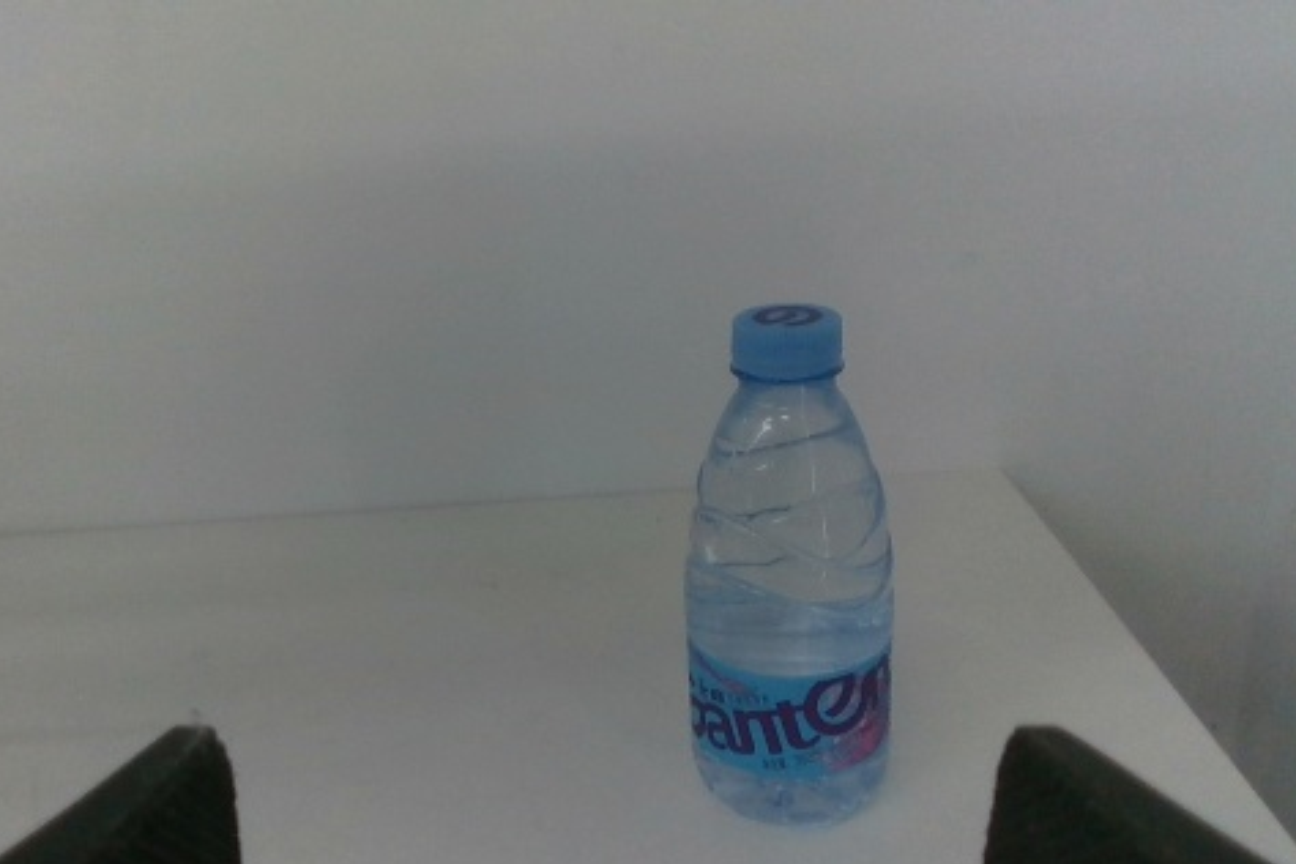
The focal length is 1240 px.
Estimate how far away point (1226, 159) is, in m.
0.586
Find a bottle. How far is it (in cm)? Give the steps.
Location: (794, 548)
Opposite edges: (687, 565), (892, 565)
Size in the image = 892 − 687 = 205 px
Actual size ≈ 6.3 cm
Depth = focal length × actual size / size in the image = 1240 × 6.3 / 205 = 38.1 cm
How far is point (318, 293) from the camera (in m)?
0.623
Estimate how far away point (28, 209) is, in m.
0.607
